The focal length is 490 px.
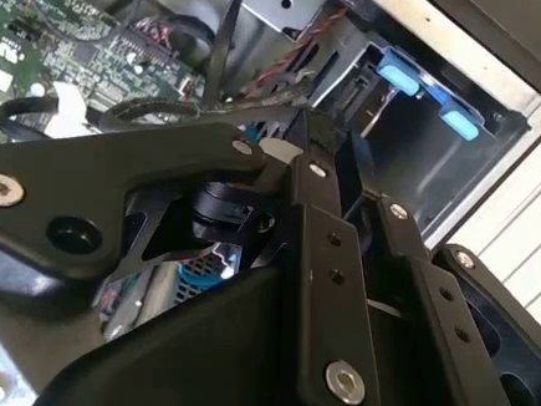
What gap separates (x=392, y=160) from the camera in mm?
267

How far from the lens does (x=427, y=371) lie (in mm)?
80

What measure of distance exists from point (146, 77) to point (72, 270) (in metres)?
0.268

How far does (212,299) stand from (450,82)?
139 millimetres

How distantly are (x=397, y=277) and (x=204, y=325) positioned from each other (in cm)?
4.6

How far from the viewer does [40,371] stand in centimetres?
6.4

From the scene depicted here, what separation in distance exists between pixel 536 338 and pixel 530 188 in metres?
0.320

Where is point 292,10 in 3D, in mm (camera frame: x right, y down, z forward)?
(10, -88, 220)

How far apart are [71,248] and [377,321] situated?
5.2 cm

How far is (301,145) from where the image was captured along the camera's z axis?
13.3 cm

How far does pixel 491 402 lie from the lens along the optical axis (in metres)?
0.072

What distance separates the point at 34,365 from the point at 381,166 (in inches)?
9.07

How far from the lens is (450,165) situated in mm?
220

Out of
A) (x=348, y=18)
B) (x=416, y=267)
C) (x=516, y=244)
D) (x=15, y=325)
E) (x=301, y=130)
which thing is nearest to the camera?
(x=15, y=325)

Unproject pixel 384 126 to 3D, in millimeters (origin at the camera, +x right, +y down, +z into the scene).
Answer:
(69, -46, 291)

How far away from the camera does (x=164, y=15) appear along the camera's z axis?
11.48 inches

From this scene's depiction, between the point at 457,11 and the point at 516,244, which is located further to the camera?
the point at 516,244

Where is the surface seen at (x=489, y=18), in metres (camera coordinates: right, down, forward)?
(0.072, -0.061, 0.153)

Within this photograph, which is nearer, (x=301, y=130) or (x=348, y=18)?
(x=301, y=130)

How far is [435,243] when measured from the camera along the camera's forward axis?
0.201 meters

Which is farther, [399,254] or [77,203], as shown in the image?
[399,254]

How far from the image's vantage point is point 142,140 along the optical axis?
96mm

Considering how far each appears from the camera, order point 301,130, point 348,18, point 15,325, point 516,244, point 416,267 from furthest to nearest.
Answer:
point 516,244, point 348,18, point 301,130, point 416,267, point 15,325
